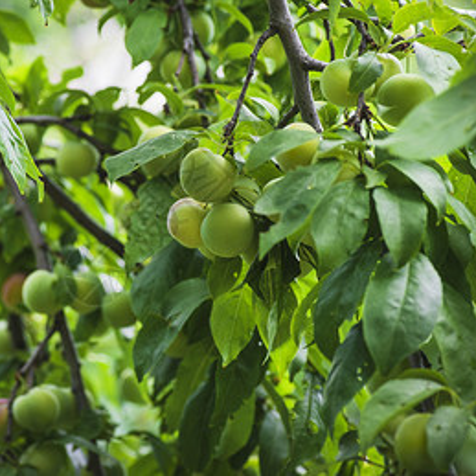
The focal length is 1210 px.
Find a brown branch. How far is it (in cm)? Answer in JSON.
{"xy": [294, 57], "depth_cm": 74.5}
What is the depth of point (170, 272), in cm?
85.1
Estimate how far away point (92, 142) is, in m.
1.002
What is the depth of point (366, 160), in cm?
64.5
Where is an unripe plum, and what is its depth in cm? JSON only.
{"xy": [401, 96], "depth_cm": 65.6}
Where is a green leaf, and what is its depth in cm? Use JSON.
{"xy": [458, 113], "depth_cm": 55.4}
